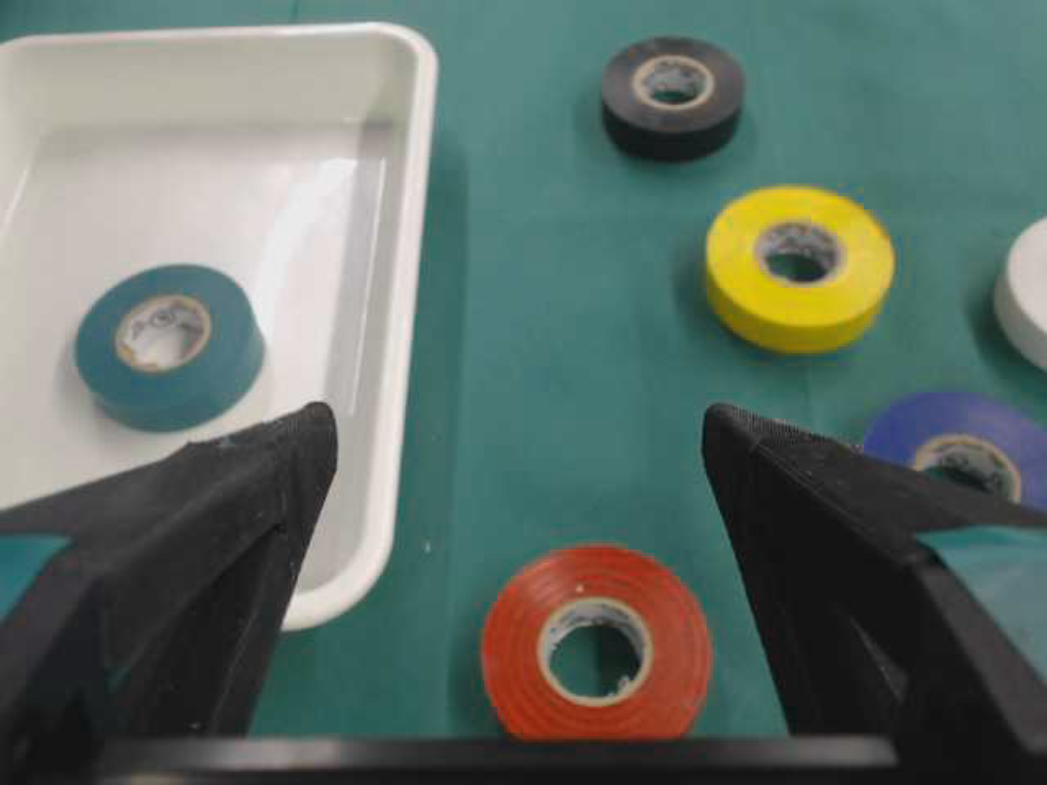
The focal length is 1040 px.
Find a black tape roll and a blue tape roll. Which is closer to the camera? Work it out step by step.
Black tape roll: pixel (674, 90), depth ≈ 50.5 cm
Blue tape roll: pixel (169, 347), depth ≈ 43.1 cm
Compare the depths: 43.1 < 50.5
Answer: blue tape roll
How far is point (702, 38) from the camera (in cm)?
52.9
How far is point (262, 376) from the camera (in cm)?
42.5
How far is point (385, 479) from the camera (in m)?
0.351
